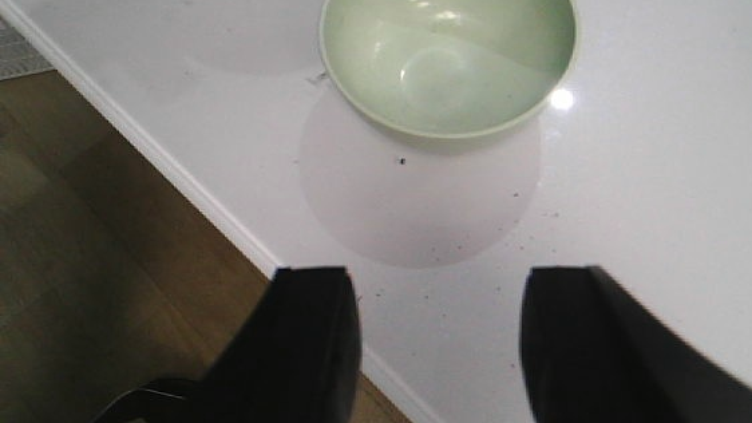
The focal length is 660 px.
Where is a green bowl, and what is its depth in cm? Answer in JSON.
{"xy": [450, 27], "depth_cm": 38.9}
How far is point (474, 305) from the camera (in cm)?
32.9
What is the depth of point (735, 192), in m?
0.358
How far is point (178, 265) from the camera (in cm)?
109.6
